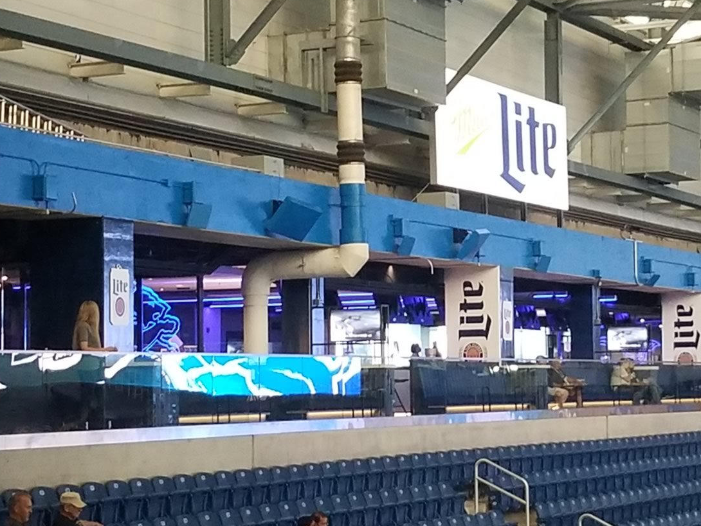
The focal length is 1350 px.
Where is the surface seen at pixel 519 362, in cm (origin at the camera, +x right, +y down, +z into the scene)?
(230, 135, 1823)

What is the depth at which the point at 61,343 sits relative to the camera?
16.2 m

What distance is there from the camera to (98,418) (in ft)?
39.5

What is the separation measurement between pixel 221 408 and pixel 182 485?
1551mm

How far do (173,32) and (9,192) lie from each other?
4384 millimetres

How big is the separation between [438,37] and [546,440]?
6.19 metres

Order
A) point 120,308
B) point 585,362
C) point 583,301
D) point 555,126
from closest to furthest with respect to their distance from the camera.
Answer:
point 120,308 < point 585,362 < point 555,126 < point 583,301

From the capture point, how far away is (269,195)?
18.0 metres

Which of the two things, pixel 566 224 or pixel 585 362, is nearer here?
pixel 585 362

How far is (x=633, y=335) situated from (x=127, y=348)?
21.6m

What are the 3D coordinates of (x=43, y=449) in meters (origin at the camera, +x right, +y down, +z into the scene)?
(-2.53, 1.54, 11.38)

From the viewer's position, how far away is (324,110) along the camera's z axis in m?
18.7

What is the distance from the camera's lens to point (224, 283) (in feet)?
84.4

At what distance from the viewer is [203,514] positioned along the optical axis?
11.3 metres

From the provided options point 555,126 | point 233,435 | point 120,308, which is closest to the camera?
point 233,435

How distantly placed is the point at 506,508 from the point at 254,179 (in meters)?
5.63

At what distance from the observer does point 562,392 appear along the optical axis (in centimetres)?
1890

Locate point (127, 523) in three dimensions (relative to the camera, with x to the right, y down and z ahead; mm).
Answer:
(-1730, 2026, 10632)

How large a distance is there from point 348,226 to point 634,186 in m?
10.6

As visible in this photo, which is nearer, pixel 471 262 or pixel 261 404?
pixel 261 404

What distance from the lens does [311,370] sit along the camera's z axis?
48.1ft

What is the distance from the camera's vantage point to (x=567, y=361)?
19.1 m

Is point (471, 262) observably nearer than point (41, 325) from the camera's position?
No
